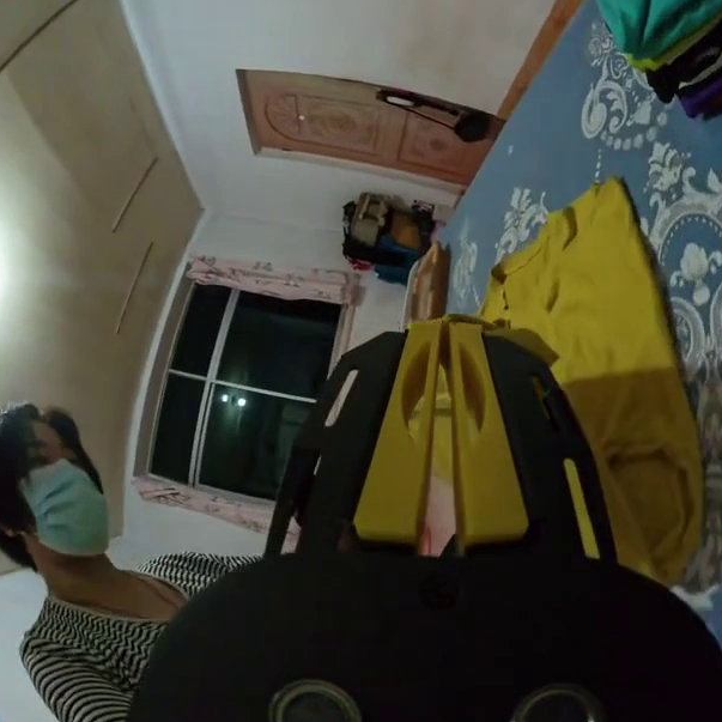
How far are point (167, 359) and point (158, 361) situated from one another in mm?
199

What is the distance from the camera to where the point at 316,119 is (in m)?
3.054

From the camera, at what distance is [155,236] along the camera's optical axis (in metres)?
3.974

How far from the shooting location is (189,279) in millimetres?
4892

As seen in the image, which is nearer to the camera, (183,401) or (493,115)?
(493,115)

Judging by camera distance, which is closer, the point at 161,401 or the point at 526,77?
the point at 526,77

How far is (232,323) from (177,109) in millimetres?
3009

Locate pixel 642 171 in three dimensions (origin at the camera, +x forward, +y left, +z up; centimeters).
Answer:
(31.7, -39.1, 27.5)

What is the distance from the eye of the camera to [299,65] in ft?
7.686

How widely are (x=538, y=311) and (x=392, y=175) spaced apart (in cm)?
372.0

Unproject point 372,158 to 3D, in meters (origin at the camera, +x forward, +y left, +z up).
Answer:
(3.497, -0.046, 2.330)

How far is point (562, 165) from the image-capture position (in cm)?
55.4

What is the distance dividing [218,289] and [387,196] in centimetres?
293.8

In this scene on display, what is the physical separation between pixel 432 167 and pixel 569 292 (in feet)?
11.996

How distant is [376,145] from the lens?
329.4 cm

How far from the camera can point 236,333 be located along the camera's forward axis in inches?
195.76

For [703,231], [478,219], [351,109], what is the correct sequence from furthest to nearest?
[351,109] → [478,219] → [703,231]

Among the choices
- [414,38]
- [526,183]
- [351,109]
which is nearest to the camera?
[526,183]

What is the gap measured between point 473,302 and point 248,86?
3.414 m

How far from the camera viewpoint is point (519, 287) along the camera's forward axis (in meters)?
0.709

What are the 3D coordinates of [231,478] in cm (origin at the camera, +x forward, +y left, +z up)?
(455.0, 187.8, -163.6)

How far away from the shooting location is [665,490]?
0.246 m
